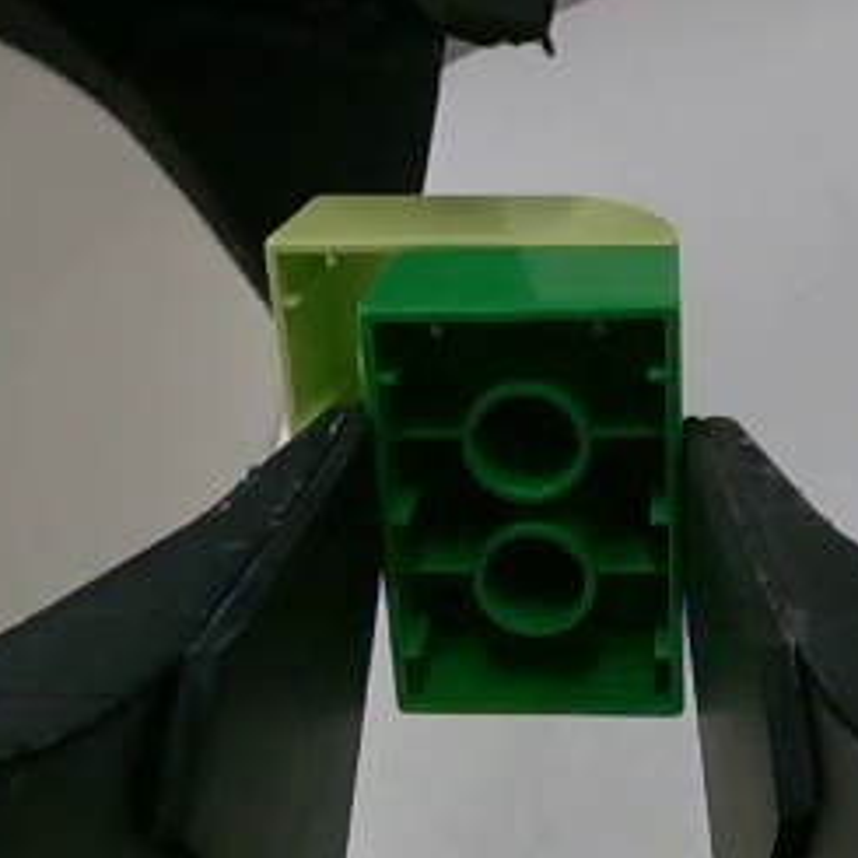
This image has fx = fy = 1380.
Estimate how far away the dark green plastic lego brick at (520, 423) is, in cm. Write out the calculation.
Actual span ~ 5.0 cm
Edge pixels: (519, 249), (524, 711)
Span in the image = sqrt((524 - 519)**2 + (711 - 249)**2) = 462 px
Depth = focal length * actual span / span in the image = 1380 * 5.0 / 462 = 14.9 cm
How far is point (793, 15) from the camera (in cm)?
72.1
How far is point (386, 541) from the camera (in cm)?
14.2
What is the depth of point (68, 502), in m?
0.640
